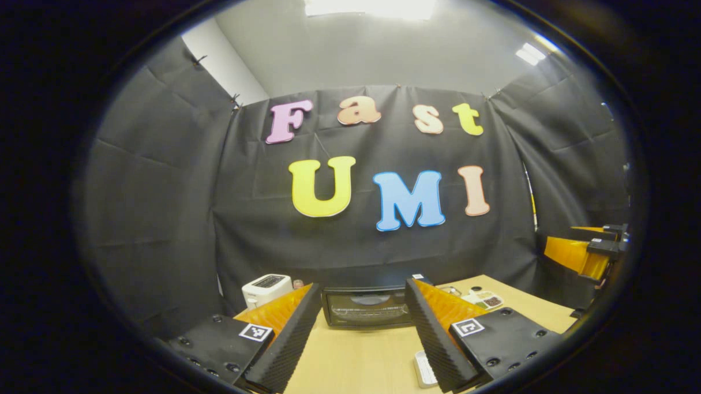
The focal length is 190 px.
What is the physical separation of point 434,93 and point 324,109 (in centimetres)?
87.6

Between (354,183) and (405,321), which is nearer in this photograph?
(405,321)

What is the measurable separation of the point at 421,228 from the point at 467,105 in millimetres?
1188

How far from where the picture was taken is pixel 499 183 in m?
0.91

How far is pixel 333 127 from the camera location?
106.8cm

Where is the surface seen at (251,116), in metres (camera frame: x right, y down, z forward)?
(-0.763, -0.704, 1.140)

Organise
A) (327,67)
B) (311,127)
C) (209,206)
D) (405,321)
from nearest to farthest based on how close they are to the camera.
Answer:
(405,321) → (209,206) → (311,127) → (327,67)

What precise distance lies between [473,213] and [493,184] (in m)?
0.30

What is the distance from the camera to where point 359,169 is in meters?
0.97

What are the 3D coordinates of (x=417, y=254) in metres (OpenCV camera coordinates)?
(0.335, 0.328, 0.841)

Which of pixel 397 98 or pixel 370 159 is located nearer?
pixel 370 159

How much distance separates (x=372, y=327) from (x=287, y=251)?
0.59 metres

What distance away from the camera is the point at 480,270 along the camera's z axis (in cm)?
78.1

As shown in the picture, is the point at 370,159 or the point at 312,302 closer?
the point at 312,302

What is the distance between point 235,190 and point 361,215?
74.7 centimetres

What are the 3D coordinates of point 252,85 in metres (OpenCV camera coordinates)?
(-1.362, -1.745, 1.824)

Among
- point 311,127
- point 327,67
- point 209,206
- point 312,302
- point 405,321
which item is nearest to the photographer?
point 312,302

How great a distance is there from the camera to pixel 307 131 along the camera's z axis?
1.07 metres

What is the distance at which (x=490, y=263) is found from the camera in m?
0.78

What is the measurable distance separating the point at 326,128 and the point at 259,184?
1.813 feet

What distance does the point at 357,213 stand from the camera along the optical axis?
0.91 metres

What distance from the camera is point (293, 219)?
898 mm

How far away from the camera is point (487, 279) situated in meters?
0.67
